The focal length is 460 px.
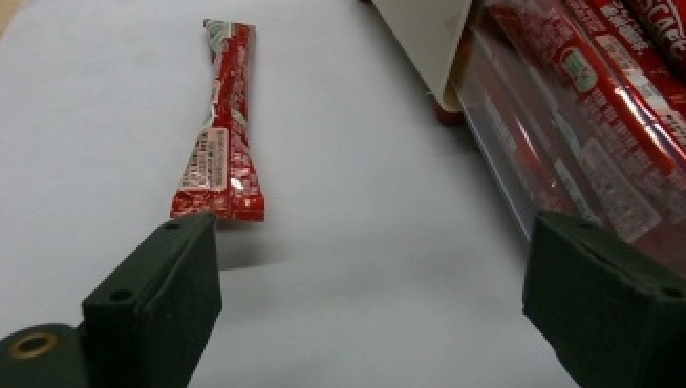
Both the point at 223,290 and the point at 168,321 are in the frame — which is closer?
the point at 168,321

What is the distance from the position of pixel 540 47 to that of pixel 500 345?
85 mm

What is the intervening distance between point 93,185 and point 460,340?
0.442 feet

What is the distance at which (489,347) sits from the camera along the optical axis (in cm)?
13.0

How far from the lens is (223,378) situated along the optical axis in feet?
0.387

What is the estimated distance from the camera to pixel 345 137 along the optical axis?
0.189 m

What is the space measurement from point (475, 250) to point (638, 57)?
0.084m

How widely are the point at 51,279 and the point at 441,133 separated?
15.3 centimetres

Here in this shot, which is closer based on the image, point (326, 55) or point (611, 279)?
point (611, 279)

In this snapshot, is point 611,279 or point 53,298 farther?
point 53,298

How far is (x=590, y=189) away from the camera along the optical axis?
11.7 centimetres

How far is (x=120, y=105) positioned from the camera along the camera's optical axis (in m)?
0.194

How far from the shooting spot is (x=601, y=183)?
113mm

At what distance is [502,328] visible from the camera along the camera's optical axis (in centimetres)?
13.4

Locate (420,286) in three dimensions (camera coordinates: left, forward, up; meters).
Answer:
(-0.024, 0.142, -0.029)

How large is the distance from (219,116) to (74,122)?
0.236 ft

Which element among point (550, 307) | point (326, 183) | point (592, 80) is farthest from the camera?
point (326, 183)

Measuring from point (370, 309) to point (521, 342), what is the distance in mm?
45

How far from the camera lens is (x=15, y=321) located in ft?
0.406

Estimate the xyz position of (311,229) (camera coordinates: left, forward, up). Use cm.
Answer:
(1.1, 15.5, -1.2)

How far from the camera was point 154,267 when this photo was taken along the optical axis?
2.88 inches

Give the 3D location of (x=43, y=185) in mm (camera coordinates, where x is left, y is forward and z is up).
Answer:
(106, 159, 3)

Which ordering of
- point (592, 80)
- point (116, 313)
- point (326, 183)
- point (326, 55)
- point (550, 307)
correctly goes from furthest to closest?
1. point (326, 55)
2. point (326, 183)
3. point (592, 80)
4. point (550, 307)
5. point (116, 313)
